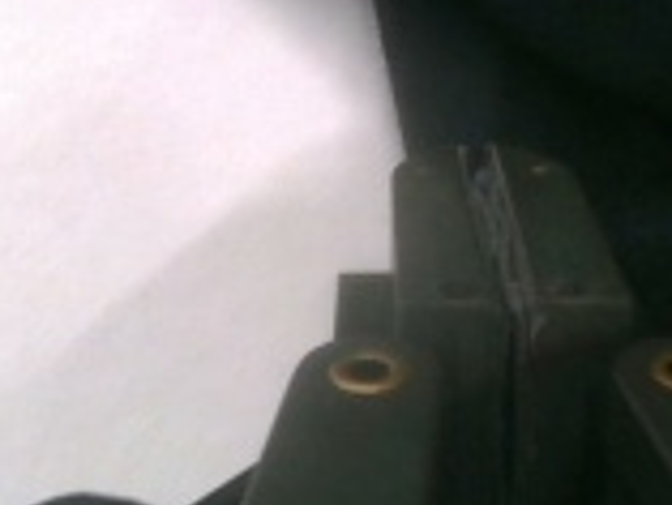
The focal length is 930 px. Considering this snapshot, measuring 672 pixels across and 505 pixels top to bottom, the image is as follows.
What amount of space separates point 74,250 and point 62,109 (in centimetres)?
2.1

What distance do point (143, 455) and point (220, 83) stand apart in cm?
5.1

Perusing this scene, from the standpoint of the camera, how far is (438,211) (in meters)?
0.09

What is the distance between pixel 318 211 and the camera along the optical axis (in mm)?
124

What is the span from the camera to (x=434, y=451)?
2.56 inches

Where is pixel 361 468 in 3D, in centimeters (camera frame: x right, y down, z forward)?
(0.2, 1.4, 6.3)

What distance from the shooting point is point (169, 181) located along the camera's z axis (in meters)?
0.12

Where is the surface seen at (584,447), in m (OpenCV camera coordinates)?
(0.021, 0.016, 0.079)

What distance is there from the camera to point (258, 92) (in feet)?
0.43

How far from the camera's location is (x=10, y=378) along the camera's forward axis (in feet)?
0.38

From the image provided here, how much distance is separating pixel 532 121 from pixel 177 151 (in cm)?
4.8

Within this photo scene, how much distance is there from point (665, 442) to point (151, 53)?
0.09m

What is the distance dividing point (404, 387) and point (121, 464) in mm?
54

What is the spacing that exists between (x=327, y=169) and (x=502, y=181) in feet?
0.10

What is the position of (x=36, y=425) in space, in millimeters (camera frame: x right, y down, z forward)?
(-35, 20, 115)

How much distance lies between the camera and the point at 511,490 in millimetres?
83

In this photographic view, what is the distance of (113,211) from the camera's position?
0.12 meters

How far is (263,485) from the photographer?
0.203 feet
